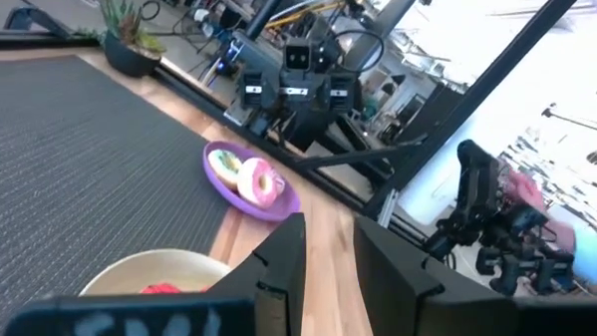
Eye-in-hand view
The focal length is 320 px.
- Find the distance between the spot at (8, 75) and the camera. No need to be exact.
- 42 cm.
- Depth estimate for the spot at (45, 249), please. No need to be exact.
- 26 cm.
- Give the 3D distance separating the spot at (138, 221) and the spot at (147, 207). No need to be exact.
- 3 cm.
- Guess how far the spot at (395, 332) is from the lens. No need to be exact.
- 7 cm.
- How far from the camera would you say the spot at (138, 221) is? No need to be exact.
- 35 cm.
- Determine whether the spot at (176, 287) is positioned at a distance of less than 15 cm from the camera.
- No.
